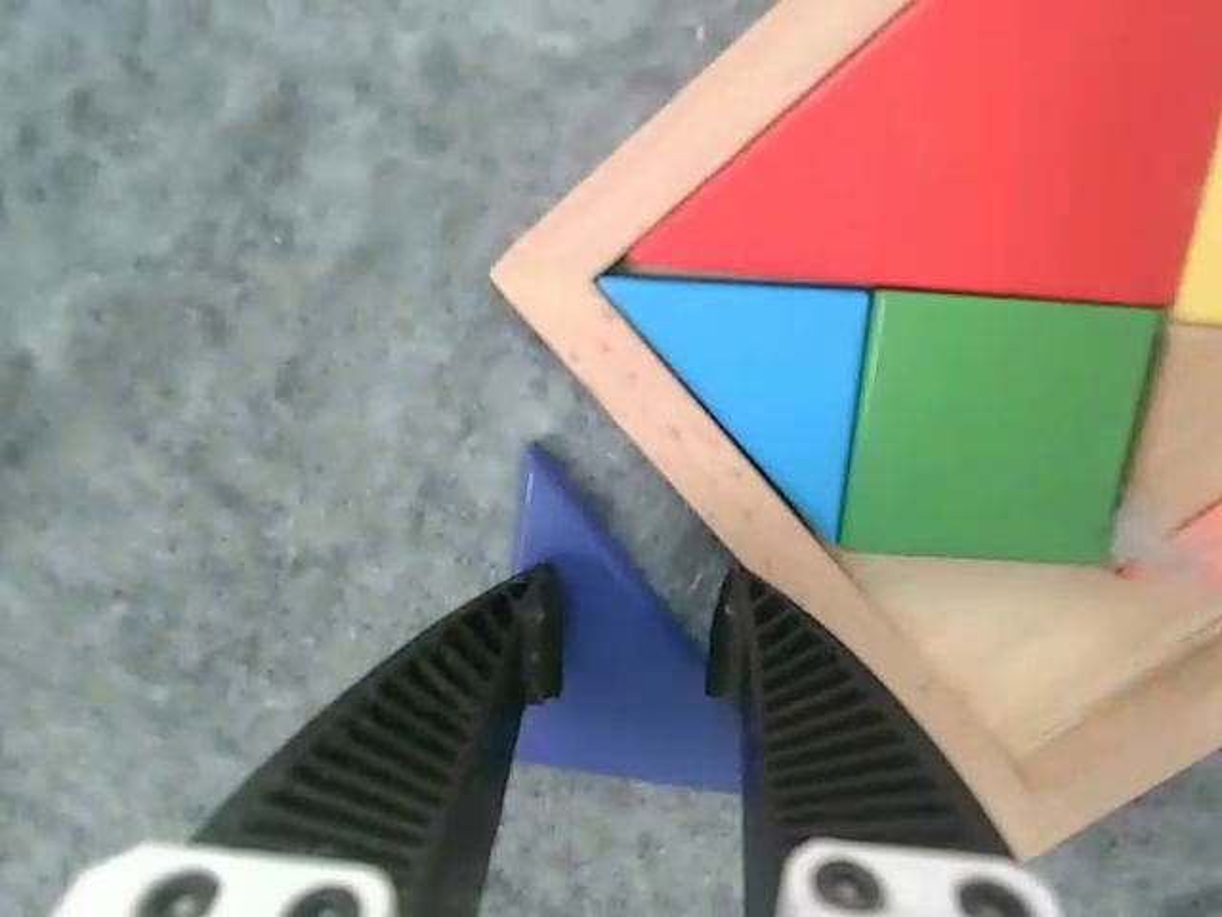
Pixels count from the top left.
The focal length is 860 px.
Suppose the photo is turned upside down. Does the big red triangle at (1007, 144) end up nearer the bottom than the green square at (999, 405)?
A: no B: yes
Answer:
B
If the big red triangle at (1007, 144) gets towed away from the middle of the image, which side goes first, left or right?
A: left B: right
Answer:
B
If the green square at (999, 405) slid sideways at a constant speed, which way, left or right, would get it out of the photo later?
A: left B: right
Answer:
A
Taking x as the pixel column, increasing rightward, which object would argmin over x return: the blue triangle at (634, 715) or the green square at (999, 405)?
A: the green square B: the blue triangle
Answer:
B
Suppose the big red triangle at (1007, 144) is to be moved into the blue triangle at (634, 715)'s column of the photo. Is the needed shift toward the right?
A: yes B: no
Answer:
B
